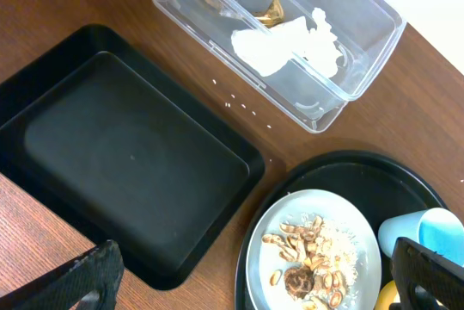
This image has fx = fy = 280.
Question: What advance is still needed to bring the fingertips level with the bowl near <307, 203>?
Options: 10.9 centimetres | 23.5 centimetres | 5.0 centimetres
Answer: 23.5 centimetres

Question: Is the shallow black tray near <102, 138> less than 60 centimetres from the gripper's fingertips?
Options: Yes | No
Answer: Yes

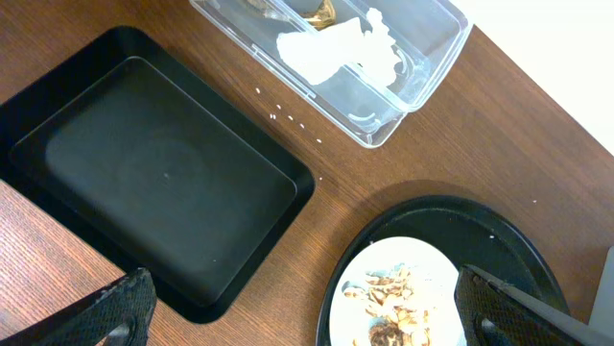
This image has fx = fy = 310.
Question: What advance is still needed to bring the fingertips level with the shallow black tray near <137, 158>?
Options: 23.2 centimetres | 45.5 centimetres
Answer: 23.2 centimetres

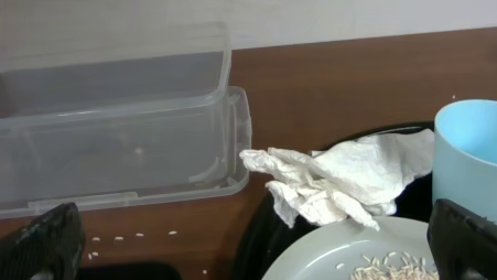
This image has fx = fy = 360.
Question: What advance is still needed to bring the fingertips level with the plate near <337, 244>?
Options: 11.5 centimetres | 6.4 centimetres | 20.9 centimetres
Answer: 11.5 centimetres

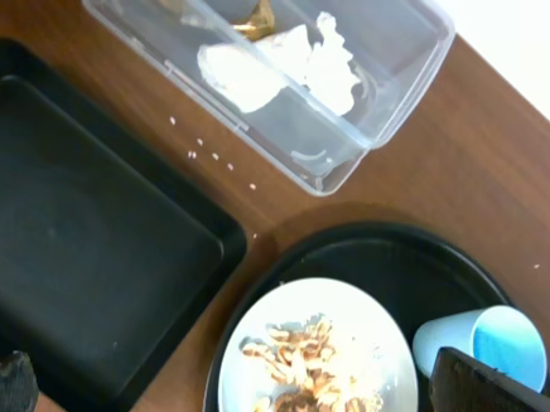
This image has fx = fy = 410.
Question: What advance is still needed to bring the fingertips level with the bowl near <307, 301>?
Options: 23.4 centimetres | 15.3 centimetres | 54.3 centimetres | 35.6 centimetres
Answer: 23.4 centimetres

